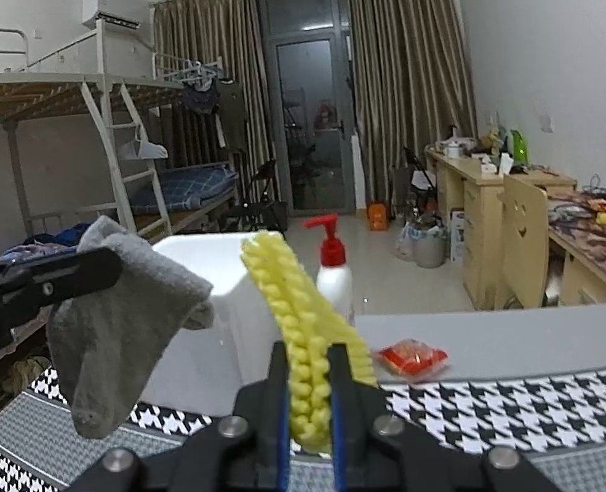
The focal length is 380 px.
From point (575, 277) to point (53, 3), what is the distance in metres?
3.790

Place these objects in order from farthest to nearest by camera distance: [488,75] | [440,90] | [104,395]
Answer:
[440,90] > [488,75] > [104,395]

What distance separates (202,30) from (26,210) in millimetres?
2644

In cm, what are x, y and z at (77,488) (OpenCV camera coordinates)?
(-4.1, 4.3, 4.8)

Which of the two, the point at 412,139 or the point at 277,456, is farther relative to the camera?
the point at 412,139

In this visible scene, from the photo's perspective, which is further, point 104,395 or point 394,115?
point 394,115

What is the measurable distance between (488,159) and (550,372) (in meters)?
1.792

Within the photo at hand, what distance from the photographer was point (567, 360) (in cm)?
38.6

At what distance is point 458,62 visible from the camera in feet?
10.579

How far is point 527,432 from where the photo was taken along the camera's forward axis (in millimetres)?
300

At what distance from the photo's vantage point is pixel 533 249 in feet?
3.252

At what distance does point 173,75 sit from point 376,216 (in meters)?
2.273

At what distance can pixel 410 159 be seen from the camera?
122.20 inches

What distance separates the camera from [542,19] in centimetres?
154.3

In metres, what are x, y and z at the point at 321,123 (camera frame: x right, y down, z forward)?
(0.194, -1.302, 3.883)

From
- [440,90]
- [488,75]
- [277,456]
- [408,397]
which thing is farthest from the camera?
[440,90]

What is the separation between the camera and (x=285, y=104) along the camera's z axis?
3887 mm

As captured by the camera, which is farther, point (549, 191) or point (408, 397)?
point (549, 191)

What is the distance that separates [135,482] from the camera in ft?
0.184

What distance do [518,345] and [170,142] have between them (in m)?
4.187

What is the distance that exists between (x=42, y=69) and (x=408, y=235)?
3.118 metres

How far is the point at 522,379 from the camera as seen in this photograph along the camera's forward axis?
0.376m

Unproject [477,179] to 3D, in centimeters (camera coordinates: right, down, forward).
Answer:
(84.7, -33.0, 168.7)
